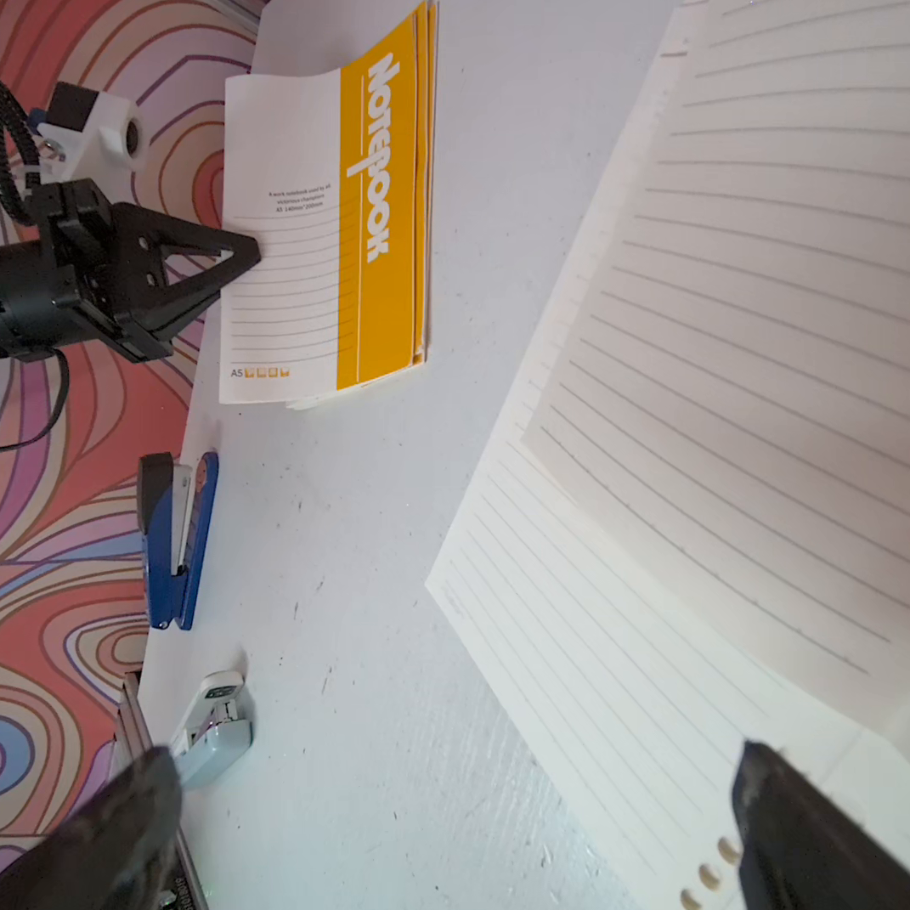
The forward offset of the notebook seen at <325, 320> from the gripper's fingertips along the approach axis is 29 cm.
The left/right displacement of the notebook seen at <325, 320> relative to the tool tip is 9 cm left.
